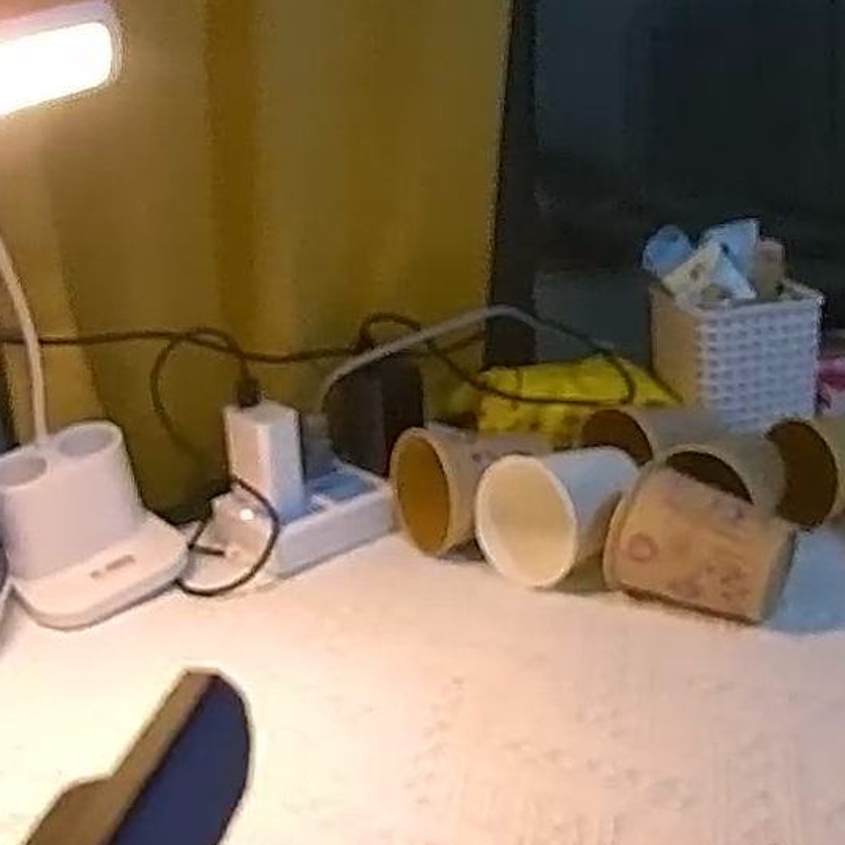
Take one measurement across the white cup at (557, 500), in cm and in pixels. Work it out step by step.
Physical size ≈ 7.3 cm
Edges: (557, 452), (557, 586)
Size in pixels = 586 − 452 = 134 px
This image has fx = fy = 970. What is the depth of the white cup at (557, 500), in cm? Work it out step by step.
Depth = focal length × physical size ÷ size in pixels = 970 × 7.3 ÷ 134 = 52.8 cm
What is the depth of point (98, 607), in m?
0.48
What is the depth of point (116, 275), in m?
0.52
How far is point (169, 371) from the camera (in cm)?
55.0
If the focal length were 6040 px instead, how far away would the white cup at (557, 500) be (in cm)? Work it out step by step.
Depth = focal length × physical size ÷ size in pixels = 6040 × 7.3 ÷ 134 = 329.0 cm
